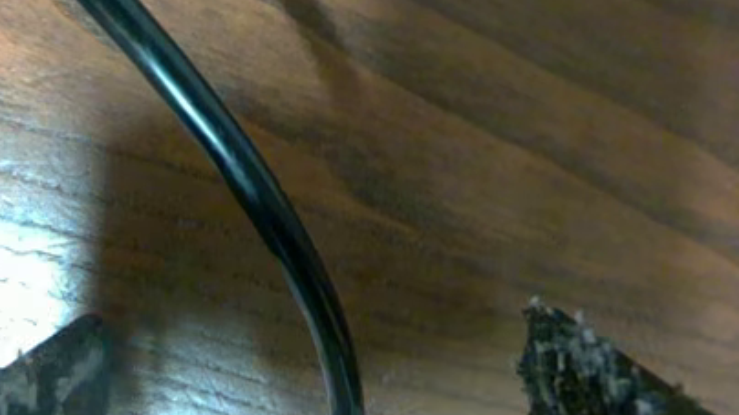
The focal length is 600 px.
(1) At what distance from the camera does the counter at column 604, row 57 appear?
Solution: The depth is 4.2 in.
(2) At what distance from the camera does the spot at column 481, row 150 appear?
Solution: The depth is 4.1 in.
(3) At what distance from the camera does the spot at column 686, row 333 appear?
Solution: The depth is 4.6 in.
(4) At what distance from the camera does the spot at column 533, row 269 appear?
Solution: The depth is 4.3 in.
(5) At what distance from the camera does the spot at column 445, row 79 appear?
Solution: The depth is 4.0 in.
